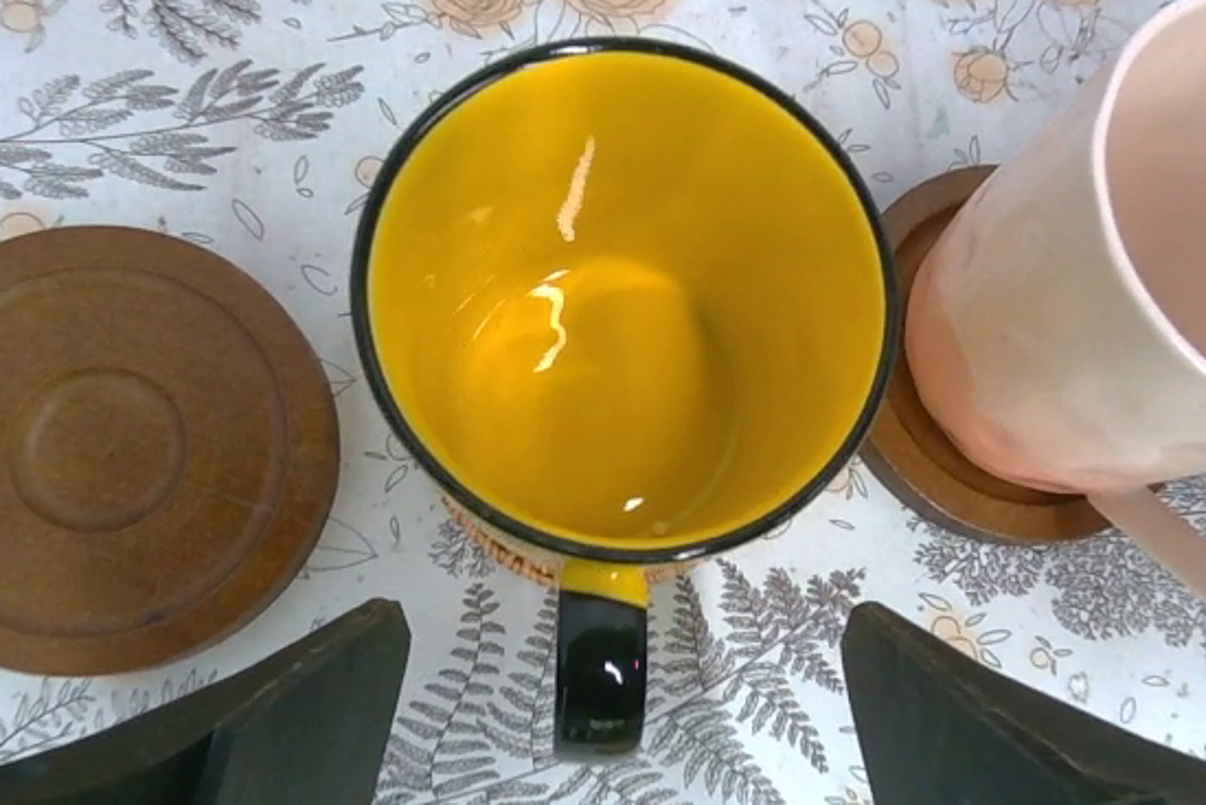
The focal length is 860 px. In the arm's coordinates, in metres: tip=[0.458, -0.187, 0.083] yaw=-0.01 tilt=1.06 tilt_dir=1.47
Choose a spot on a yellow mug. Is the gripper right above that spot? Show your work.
Yellow mug: pixel (628, 305)
Where the gripper would land: (622, 621)
Error right in the picture ≈ 0.009 m
Error up in the picture ≈ 0.082 m
Picture right, in the arm's axes = (cos(yaw), sin(yaw)) = (cos(-0.01), sin(-0.01)) = (1.000, -0.010)
Picture up, in the arm's axes = (-sin(yaw), cos(yaw)) = (0.010, 1.000)
Move = error right × picture right + error up × picture up = 0.009 × (1.000, -0.010) + 0.082 × (0.010, 1.000) = (0.010, 0.082) m
Target = tip + move = (0.458, -0.187) + (0.010, 0.082) = (0.468, -0.105) m
Length of the move = √(0.010² + 0.082²) = 0.083 m
Lined up (within 0.02 m)? 0.083 ≥ 0.02, so no
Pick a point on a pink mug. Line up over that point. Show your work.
Pink mug: pixel (1121, 262)
Where the gripper would land: (622, 621)
Error right in the picture ≈ 0.082 m
Error up in the picture ≈ 0.060 m
Picture right, in the arm's axes = (cos(yaw), sin(yaw)) = (cos(-0.01), sin(-0.01)) = (1.000, -0.010)
Picture up, in the arm's axes = (-sin(yaw), cos(yaw)) = (0.010, 1.000)
Move = error right × picture right + error up × picture up = 0.082 × (1.000, -0.010) + 0.060 × (0.010, 1.000) = (0.083, 0.059) m
Target = tip + move = (0.458, -0.187) + (0.083, 0.059) = (0.541, -0.128) m
Length of the move = √(0.083² + 0.059²) = 0.102 m
Lined up to begin with (within 0.02 m)? 0.102 ≥ 0.02, so no
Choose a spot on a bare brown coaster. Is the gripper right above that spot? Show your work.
Bare brown coaster: pixel (123, 448)
Where the gripper would land: (622, 621)
Error right in the picture ≈ -0.112 m
Error up in the picture ≈ 0.044 m
Picture right, in the arm's axes = (cos(yaw), sin(yaw)) = (cos(-0.01), sin(-0.01)) = (1.000, -0.010)
Picture up, in the arm's axes = (-sin(yaw), cos(yaw)) = (0.010, 1.000)
Move = error right × picture right + error up × picture up = -0.112 × (1.000, -0.010) + 0.044 × (0.010, 1.000) = (-0.112, 0.045) m
Target = tip + move = (0.458, -0.187) + (-0.112, 0.045) = (0.346, -0.142) m
Length of the move = √((-0.112)² + 0.045²) = 0.121 m
Lined up (within 0.02 m)? 0.121 ≥ 0.02, so no
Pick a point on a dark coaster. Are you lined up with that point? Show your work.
Dark coaster: pixel (935, 448)
Where the gripper would land: (622, 621)
Error right in the picture ≈ 0.093 m
Error up in the picture ≈ 0.049 m
Picture right, in the arm's axes = (cos(yaw), sin(yaw)) = (cos(-0.01), sin(-0.01)) = (1.000, -0.010)
Picture up, in the arm's axes = (-sin(yaw), cos(yaw)) = (0.010, 1.000)
Move = error right × picture right + error up × picture up = 0.093 × (1.000, -0.010) + 0.049 × (0.010, 1.000) = (0.093, 0.048) m
Target = tip + move = (0.458, -0.187) + (0.093, 0.048) = (0.551, -0.139) m
Length of the move = √(0.093² + 0.048²) = 0.105 m
Lined up (within 0.02 m)? 0.105 ≥ 0.02, so no
